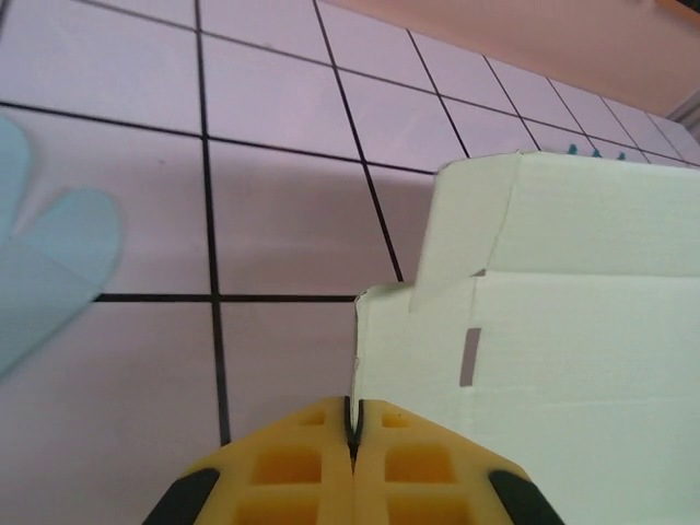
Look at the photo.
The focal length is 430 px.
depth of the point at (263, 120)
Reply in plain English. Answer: It's 10.3 in away.
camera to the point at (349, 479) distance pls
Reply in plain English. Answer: The depth is 2.4 in.
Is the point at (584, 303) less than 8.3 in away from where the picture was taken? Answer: yes
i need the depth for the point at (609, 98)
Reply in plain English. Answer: Close to 24.2 in.
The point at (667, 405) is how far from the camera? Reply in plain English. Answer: Close to 6.6 in.
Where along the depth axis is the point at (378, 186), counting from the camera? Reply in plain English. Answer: The point at (378, 186) sits about 10.8 in away.
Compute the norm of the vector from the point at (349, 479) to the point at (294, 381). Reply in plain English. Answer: Straight line: 4.9 in.
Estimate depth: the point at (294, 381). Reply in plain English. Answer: That's 7.2 in.
